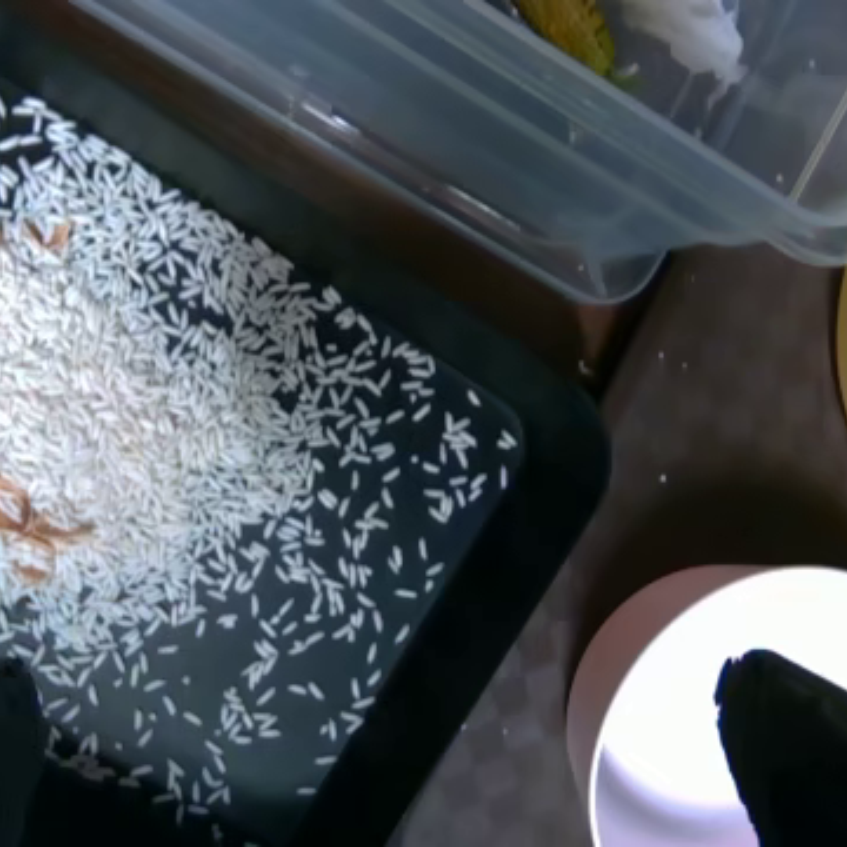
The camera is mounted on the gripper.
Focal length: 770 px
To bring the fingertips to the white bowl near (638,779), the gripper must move 9.0 centimetres to the right, 15.0 centimetres down and 10.9 centimetres forward.
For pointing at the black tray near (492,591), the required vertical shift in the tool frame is down.
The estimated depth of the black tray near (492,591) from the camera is 23.5 centimetres.
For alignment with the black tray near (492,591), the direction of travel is right.
